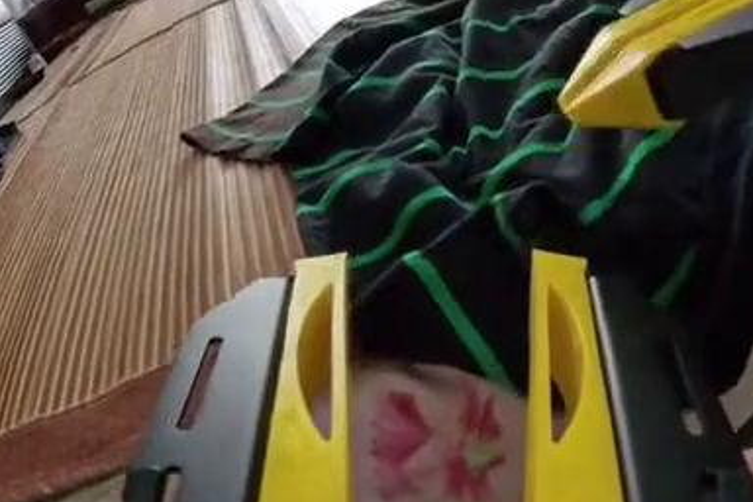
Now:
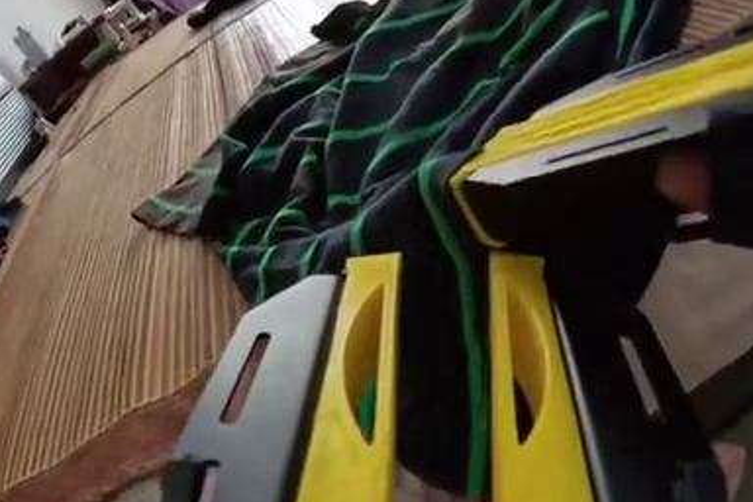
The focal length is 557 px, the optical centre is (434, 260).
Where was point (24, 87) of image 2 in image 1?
[21, 21]
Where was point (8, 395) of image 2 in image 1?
[13, 318]
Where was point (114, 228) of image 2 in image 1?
[152, 151]
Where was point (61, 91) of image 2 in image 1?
[58, 32]
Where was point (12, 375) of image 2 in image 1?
[17, 297]
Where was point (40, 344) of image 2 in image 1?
[57, 265]
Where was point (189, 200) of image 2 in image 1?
[256, 129]
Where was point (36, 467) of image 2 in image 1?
[59, 402]
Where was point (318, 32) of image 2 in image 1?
out of view
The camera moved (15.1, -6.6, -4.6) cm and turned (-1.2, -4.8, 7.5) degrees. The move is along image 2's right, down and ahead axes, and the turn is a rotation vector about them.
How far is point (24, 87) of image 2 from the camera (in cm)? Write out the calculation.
Match in image 1: (21, 21)
Lens distortion: too large to triangulate
Depth by eye ≈ 255.3 cm
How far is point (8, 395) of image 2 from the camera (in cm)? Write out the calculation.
Match in image 1: (13, 318)
Lens distortion: too large to triangulate
Depth by eye ≈ 59.4 cm
